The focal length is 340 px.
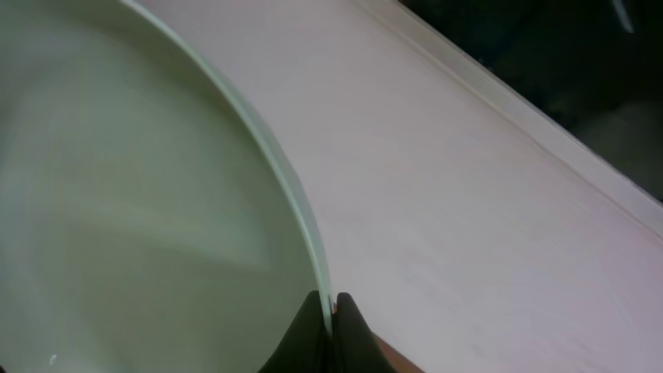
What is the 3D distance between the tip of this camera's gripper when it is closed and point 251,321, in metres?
0.042

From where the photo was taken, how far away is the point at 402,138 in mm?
423

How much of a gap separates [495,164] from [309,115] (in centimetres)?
24.0

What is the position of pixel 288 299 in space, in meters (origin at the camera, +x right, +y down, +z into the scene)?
(-0.014, 0.039, 0.114)

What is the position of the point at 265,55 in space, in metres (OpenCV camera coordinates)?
(-0.080, -0.166, 0.429)

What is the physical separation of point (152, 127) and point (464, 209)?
1.314ft

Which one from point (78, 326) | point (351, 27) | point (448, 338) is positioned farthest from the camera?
point (448, 338)

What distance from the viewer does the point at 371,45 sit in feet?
1.303

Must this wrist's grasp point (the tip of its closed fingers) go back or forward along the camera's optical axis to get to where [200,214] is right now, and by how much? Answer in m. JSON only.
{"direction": "forward", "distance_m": 0.024}

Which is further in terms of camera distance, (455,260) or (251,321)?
(455,260)

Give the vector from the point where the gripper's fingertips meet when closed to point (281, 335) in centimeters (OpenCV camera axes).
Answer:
(-1.7, 1.9, 2.5)

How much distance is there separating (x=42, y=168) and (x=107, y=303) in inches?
2.39

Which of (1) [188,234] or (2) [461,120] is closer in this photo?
(1) [188,234]

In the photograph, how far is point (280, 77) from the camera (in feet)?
1.423

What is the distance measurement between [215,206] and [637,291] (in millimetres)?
532

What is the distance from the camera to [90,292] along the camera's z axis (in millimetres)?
142

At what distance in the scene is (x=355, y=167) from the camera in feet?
1.475

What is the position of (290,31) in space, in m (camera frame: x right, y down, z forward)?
(-0.047, -0.189, 0.412)

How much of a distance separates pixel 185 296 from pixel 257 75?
1.194 ft

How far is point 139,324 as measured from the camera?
0.463 feet

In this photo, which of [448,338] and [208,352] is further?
[448,338]

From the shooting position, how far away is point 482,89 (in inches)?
15.40

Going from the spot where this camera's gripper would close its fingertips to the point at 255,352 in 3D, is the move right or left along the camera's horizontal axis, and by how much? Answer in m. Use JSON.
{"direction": "left", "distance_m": 0.027}

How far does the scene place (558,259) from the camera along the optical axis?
16.72 inches

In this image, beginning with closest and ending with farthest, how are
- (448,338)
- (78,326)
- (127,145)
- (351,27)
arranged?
(127,145), (78,326), (351,27), (448,338)

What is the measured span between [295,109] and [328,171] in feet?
0.307

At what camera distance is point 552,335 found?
1.508ft
